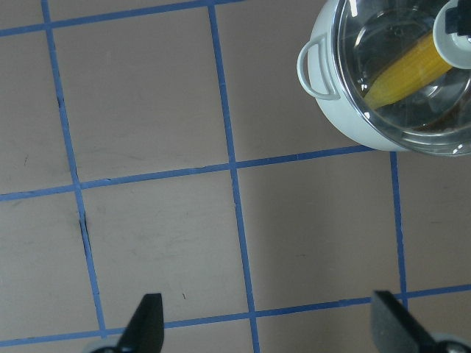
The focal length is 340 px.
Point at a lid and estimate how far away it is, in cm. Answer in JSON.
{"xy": [409, 90], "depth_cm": 41.9}
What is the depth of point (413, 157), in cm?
50.9
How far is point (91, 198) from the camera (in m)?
0.520
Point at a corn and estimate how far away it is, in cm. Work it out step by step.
Pixel: (421, 65)
Edges: (394, 61), (416, 91)
Span in the image = sqrt((416 - 394)**2 + (91 - 61)**2) = 37 px
Actual span ~ 4.6 cm
Depth = focal length * actual span / span in the image = 340 * 4.6 / 37 = 42.3 cm
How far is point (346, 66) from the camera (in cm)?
37.3
